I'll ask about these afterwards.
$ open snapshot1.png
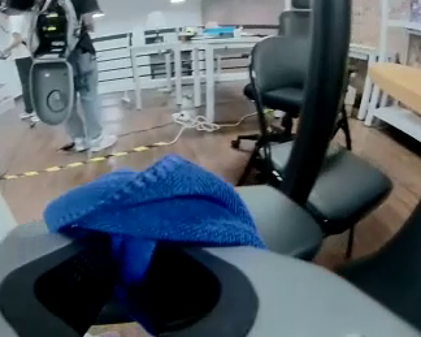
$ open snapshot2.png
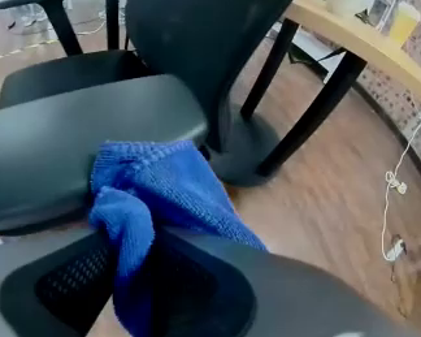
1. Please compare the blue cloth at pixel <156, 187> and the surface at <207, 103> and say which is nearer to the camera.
the blue cloth at pixel <156, 187>
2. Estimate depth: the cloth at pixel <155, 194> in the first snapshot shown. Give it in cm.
9 cm
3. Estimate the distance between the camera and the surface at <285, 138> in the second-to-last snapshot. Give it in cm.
137 cm
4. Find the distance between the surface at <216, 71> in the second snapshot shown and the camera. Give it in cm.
31 cm
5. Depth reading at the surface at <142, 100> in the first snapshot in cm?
242 cm
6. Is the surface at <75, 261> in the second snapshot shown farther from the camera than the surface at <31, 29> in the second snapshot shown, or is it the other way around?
the surface at <31, 29> in the second snapshot shown
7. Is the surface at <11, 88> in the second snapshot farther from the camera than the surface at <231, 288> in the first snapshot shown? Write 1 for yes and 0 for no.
1
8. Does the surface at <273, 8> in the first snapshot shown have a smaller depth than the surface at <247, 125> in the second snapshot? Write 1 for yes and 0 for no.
0
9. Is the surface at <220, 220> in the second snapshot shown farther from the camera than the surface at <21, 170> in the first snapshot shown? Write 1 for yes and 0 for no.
0
